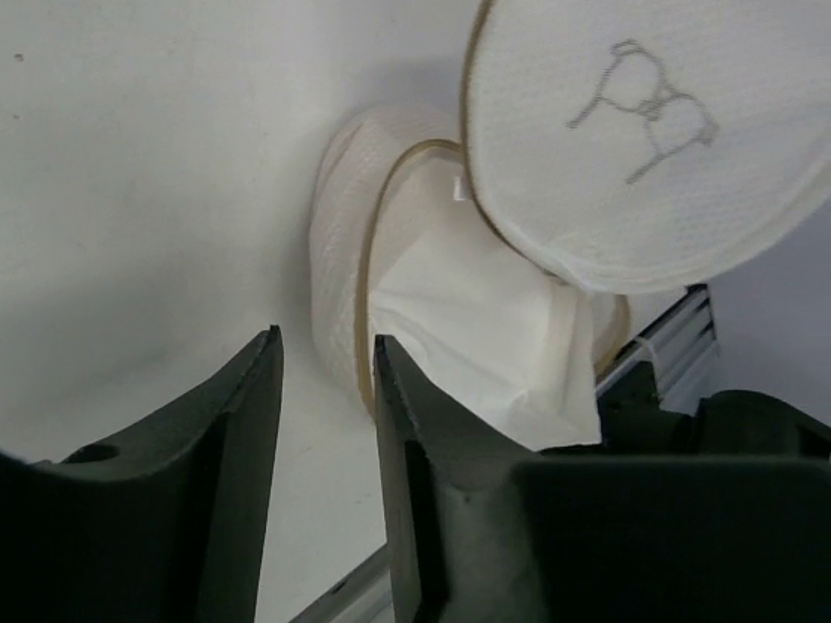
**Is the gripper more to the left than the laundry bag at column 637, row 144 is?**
Yes

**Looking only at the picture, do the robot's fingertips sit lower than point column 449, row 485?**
No

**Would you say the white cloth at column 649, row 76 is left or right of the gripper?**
Right

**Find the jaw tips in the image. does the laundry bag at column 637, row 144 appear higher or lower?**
Higher

